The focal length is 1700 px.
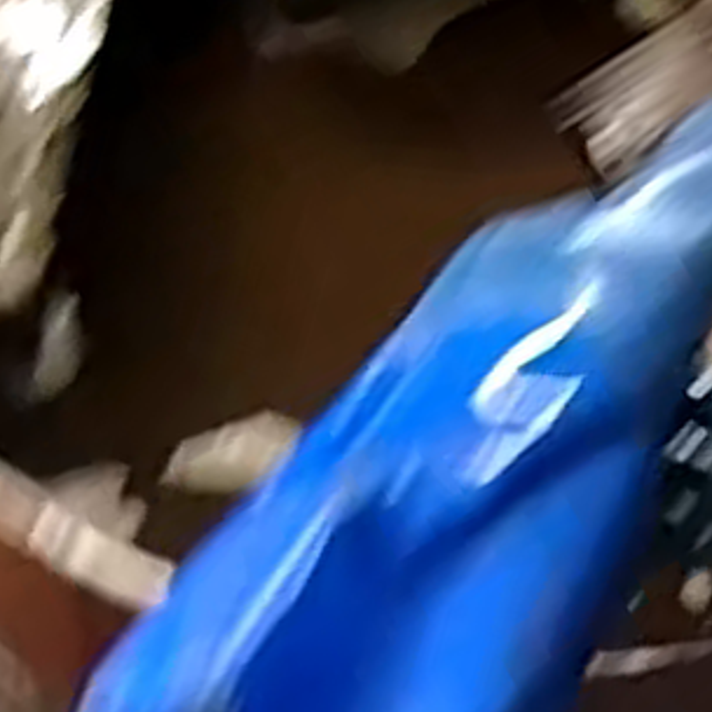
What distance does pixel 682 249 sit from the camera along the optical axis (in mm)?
362

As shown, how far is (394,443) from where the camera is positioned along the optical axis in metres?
0.333

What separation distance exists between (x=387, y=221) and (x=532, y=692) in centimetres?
39.9

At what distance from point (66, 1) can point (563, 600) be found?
0.360 meters

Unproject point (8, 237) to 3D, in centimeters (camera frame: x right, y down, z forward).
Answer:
(-11.4, -3.9, 56.8)

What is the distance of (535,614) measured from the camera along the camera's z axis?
0.327 meters

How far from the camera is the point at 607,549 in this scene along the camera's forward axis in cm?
34.2

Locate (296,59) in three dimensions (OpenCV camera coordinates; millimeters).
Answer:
(-24, -119, 677)

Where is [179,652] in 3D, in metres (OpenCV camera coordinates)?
(-0.030, 0.050, 0.298)

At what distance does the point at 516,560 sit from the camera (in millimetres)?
330

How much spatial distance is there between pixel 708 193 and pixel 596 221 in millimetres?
26

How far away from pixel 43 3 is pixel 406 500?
339 millimetres

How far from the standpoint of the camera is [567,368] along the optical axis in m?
0.349

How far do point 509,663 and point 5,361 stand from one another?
33.0 cm

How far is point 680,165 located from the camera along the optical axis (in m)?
0.379

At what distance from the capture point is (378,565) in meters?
0.324

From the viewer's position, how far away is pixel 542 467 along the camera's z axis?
33.9 centimetres
